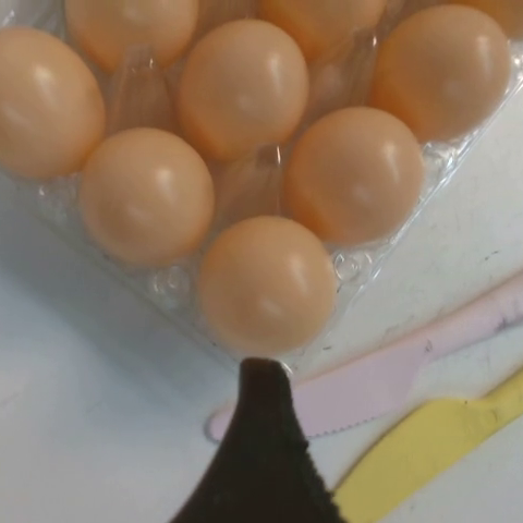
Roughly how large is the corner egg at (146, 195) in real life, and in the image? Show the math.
Actual span ≈ 4.4 cm
Edge pixels: (146, 129), (146, 266)
Span in the image = 266 - 129 = 137 px
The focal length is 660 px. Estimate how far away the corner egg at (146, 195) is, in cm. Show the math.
Distance from the camera = focal length × actual span / span in the image = 660 × 4.4 / 137 = 21.2 cm
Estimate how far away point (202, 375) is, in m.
0.252
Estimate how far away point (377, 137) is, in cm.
20.3
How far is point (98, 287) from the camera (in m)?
0.257
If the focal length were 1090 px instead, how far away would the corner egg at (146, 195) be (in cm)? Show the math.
Distance from the camera = focal length × actual span / span in the image = 1090 × 4.4 / 137 = 35.0 cm
